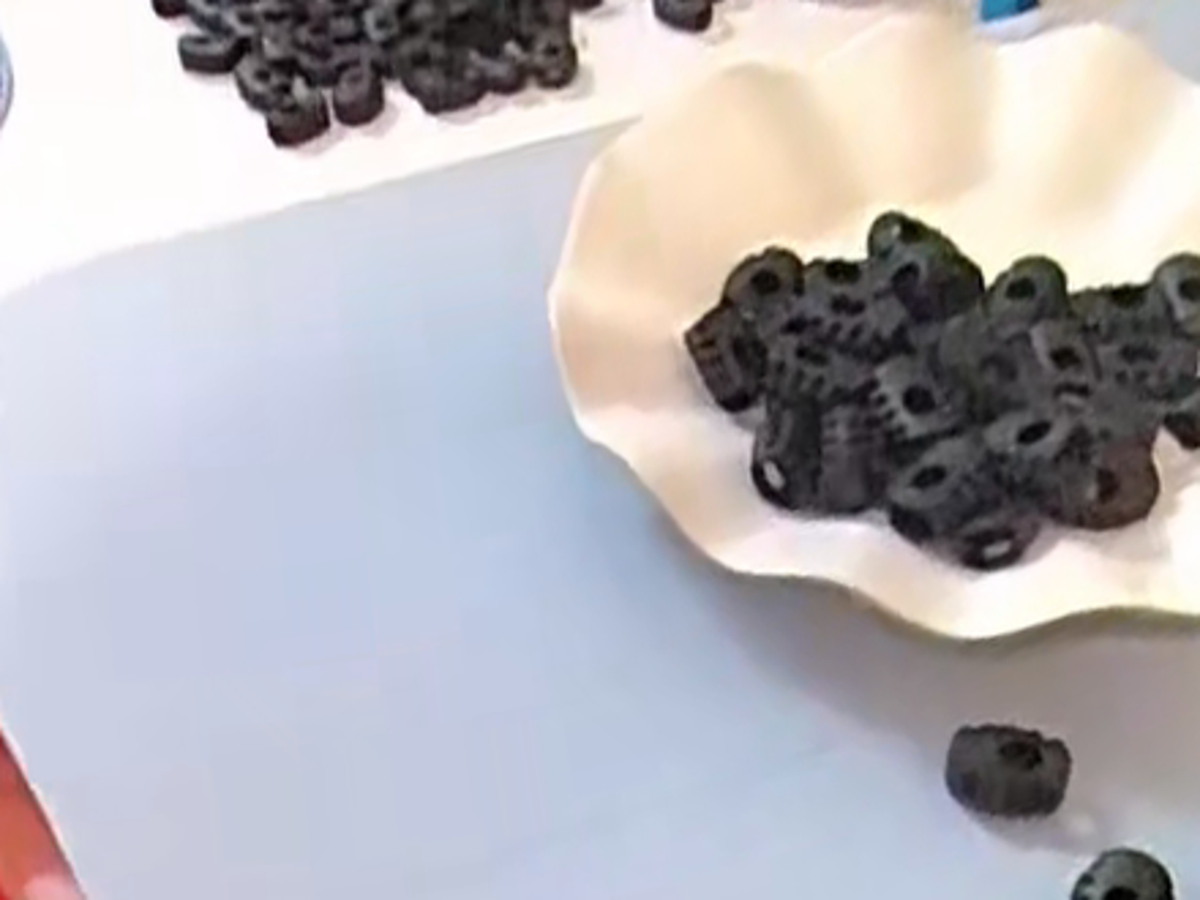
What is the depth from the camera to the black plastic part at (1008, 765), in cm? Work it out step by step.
Opposite edges: (944, 769), (1071, 769)
True size across the view ≈ 2.3 cm
Apparent size = 1071 - 944 = 127 px
Focal length ≈ 1850 px
Depth = focal length × true size / apparent size = 1850 × 2.3 / 127 = 33.5 cm
